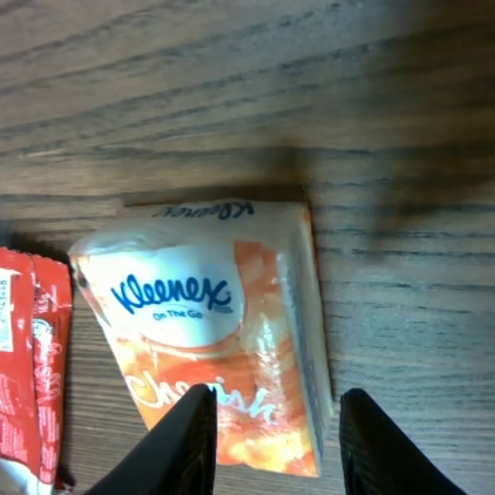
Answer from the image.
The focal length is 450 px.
**Question:** The red stick packet at (13,282): how far in front of the fingers, along the direction the hand points, in cm? Digits only.
**Answer:** 4.3

**Question:** Tell me whether the red stick packet at (13,282) is left or right of the end effector.
**Answer:** left

**Question:** up or down, gripper frame, gripper line to the red stick packet at (13,282), how far
In cm, please. Digits only. Use signs: + is down.
**Answer:** -0.6

